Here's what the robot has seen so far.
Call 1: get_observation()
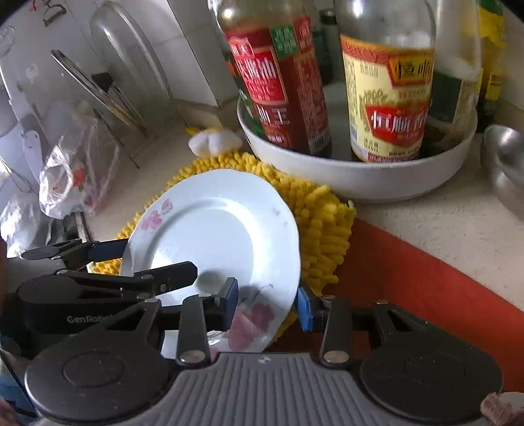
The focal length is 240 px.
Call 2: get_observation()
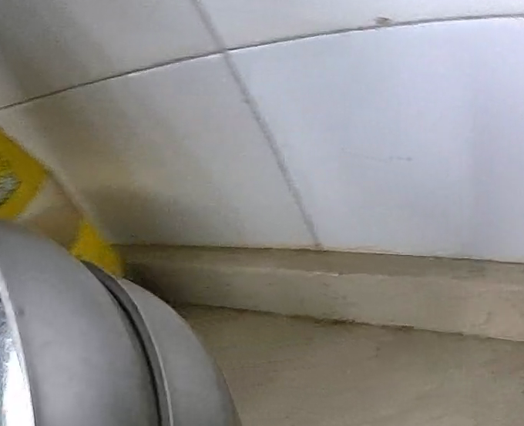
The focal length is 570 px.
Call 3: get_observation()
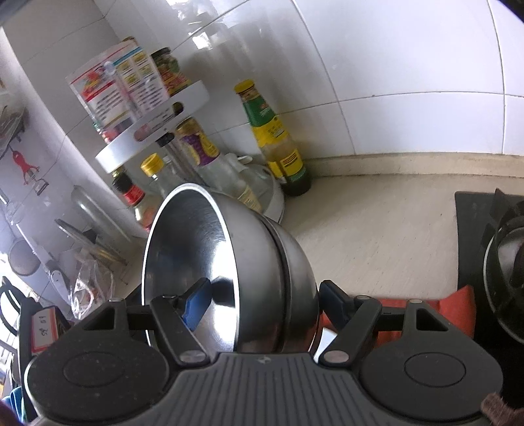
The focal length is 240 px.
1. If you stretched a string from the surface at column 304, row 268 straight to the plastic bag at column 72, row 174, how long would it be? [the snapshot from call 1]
12.4 inches.
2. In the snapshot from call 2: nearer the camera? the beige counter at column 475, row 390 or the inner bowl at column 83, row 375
The inner bowl.
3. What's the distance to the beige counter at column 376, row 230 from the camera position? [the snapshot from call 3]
14.7 inches.
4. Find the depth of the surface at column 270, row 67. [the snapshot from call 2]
9.2 inches.
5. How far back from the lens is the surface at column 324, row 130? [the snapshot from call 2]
9.8 inches.
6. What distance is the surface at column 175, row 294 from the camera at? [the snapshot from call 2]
14.4 inches.
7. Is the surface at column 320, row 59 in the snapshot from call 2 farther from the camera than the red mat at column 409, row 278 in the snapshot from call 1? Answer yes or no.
Yes.
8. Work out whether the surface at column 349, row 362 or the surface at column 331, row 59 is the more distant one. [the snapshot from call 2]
The surface at column 349, row 362.
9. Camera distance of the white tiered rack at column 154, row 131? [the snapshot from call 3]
12.1 inches.
